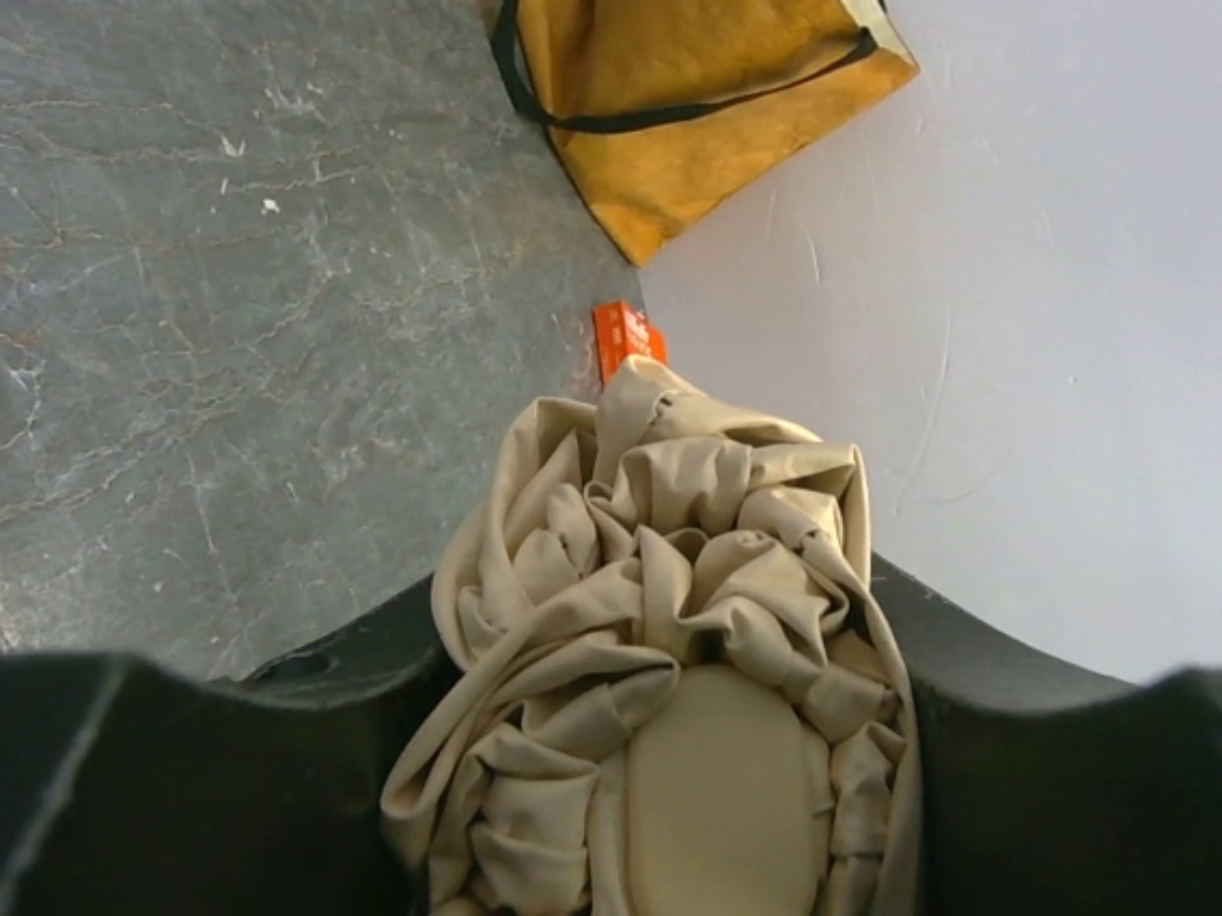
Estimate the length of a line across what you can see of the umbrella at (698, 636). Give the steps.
Real span ~ 4.5 cm
Edge pixels: (442, 636), (893, 636)
Apparent span = 893 - 442 = 451 px
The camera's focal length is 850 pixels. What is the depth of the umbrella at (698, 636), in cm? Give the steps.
Depth = focal length * real span / apparent span = 850 * 4.5 / 451 = 8.5 cm
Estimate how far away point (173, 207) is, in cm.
28.2
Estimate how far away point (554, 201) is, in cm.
63.6
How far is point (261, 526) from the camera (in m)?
0.288
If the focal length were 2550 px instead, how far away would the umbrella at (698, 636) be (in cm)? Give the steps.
Depth = focal length * real span / apparent span = 2550 * 4.5 / 451 = 25.4 cm
